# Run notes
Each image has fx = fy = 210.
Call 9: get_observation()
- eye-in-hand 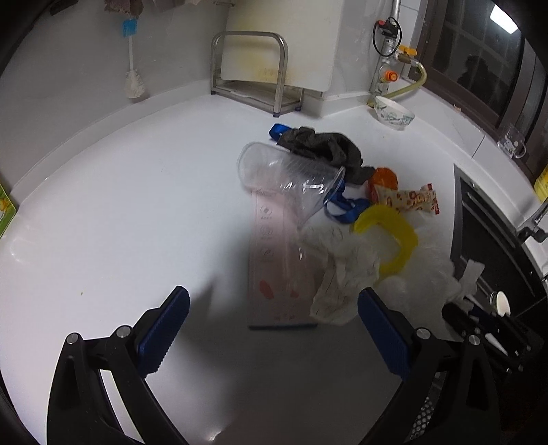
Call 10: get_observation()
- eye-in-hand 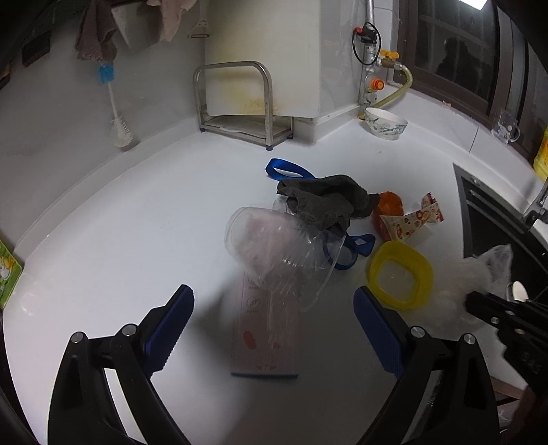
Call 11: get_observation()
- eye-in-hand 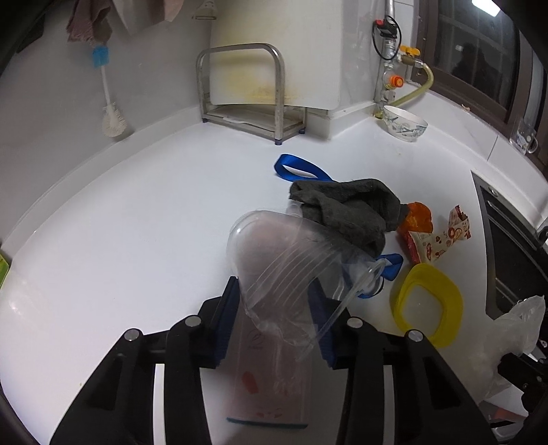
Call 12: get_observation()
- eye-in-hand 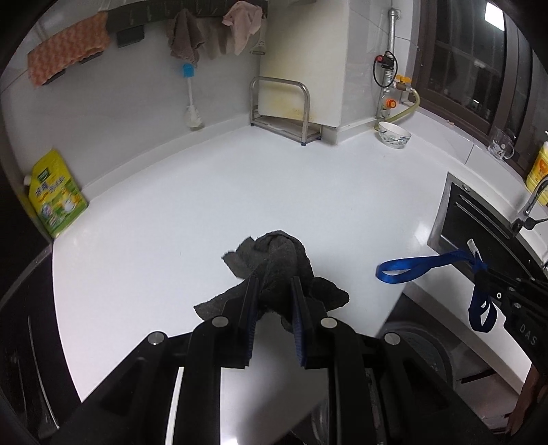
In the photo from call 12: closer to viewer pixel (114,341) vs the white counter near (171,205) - pixel (114,341)
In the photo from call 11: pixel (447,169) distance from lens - 32.8cm
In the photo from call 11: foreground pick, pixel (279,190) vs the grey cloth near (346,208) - the grey cloth near (346,208)
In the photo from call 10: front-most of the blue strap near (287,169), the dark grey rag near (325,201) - the dark grey rag
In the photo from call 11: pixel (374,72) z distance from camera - 38.9cm
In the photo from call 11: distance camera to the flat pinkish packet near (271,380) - 11.5cm
